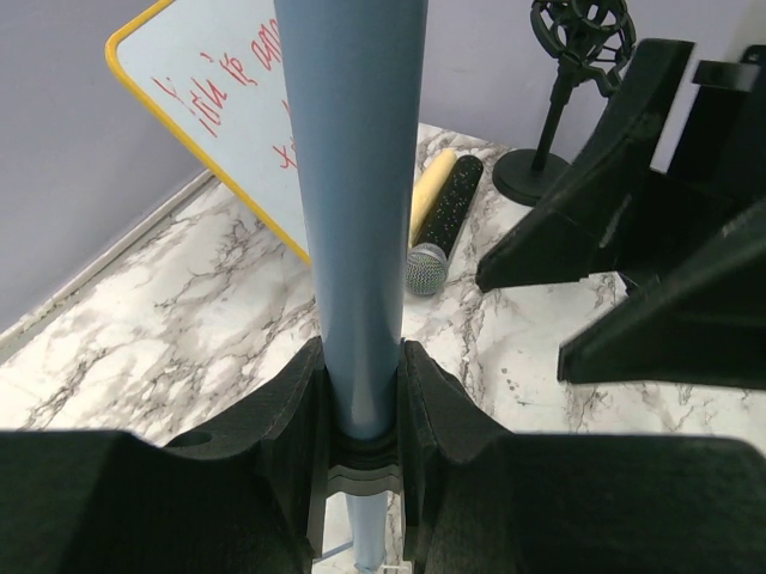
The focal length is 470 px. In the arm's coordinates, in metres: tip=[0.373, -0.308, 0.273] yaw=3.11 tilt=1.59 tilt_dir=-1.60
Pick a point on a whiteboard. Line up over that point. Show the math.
Whiteboard: at (200, 60)
Spot straight below the gripper: (369, 548)
Error right in the image ≈ -0.151 m
Error up in the image ≈ 0.329 m
Image right, in the arm's axes = (cos(yaw), sin(yaw)) = (cos(3.11), sin(3.11)) = (-1.000, 0.032)
Image up, in the arm's axes = (-sin(yaw), cos(yaw)) = (-0.032, -1.000)
Move = error right × image right + error up × image up = -0.151 × (-1.000, 0.032) + 0.329 × (-0.032, -1.000) = (0.140, -0.334) m
Target = tip + move = (0.373, -0.308) + (0.140, -0.334) = (0.513, -0.642) m
Length of the move = √(0.140² + (-0.334)²) = 0.362 m
Already lined up (within 0.02 m)? 0.362 ≥ 0.02, so no
